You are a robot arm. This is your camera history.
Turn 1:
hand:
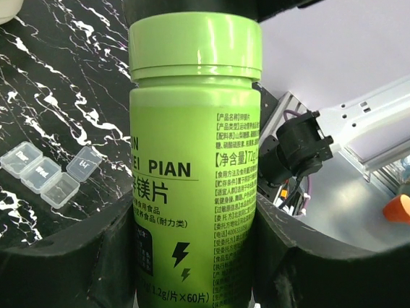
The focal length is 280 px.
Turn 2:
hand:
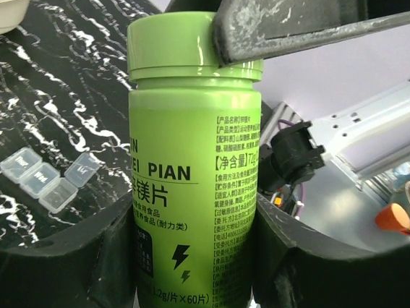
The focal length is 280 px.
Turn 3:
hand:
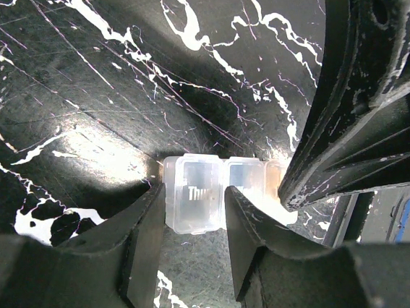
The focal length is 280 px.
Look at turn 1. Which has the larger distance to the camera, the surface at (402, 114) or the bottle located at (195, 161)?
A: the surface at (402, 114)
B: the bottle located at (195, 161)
A: the surface at (402, 114)

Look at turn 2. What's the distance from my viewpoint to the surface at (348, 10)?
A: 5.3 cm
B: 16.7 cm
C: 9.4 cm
C: 9.4 cm

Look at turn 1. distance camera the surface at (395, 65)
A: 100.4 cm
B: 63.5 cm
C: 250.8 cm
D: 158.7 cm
B: 63.5 cm

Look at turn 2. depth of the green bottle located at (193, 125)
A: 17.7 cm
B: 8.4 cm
B: 8.4 cm

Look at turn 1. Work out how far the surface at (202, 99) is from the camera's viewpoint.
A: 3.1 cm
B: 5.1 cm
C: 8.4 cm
C: 8.4 cm

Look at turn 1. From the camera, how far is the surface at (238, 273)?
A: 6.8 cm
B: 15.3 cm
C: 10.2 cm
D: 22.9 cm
C: 10.2 cm

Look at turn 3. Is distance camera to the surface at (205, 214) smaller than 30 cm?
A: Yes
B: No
A: Yes

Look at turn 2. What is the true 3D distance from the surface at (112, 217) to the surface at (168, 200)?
2.3 cm

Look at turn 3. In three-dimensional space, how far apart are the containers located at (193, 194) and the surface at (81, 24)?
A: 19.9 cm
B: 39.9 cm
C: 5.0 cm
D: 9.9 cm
D: 9.9 cm

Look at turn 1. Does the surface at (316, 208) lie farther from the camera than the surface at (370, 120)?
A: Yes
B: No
A: Yes

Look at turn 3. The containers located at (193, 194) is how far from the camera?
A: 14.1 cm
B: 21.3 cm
A: 14.1 cm

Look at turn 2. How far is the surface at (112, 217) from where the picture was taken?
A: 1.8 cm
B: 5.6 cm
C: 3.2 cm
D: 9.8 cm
D: 9.8 cm

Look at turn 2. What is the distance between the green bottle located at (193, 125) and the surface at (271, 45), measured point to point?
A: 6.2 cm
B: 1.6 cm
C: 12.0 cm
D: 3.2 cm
D: 3.2 cm

